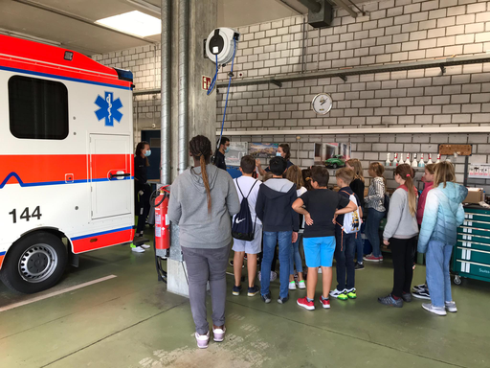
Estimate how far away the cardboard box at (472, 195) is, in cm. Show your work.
Opposite edges: (463, 200), (483, 200)
Physical span ≈ 27.3 cm
Apparent span = 483 − 463 = 20 px
Focal length ≈ 360 px
Distance = focal length × physical span ÷ apparent span = 360 × 27.3 ÷ 20 = 491.4 cm
